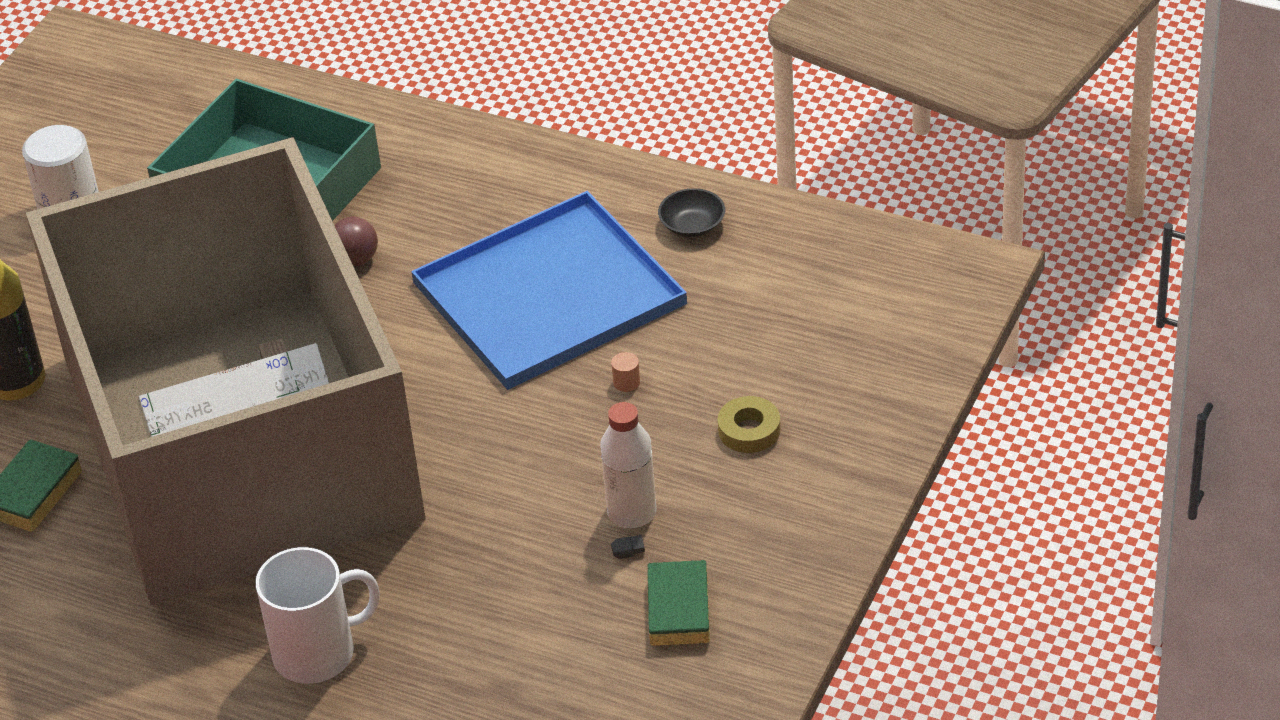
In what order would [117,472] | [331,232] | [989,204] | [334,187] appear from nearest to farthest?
[117,472] → [331,232] → [334,187] → [989,204]

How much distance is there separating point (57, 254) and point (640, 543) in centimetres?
71.8

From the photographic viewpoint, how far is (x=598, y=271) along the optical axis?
11.421ft

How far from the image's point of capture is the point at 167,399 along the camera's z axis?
10.667ft

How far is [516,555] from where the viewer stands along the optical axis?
3.18 metres

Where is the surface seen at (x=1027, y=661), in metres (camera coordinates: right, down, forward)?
(0.514, 0.400, 4.049)

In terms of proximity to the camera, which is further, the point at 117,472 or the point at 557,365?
the point at 557,365

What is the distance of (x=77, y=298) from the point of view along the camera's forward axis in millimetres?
3366

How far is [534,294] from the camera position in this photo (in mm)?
3460

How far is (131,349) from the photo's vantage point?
343.5 cm

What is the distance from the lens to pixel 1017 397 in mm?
4400

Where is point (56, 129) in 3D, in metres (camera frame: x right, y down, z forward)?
(-0.679, -0.268, 3.553)

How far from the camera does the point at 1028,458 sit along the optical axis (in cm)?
431.3

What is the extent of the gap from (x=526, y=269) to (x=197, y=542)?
1.862 ft

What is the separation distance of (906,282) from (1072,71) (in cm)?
86.8

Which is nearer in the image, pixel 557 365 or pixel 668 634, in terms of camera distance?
pixel 668 634

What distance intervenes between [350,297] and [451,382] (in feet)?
0.77
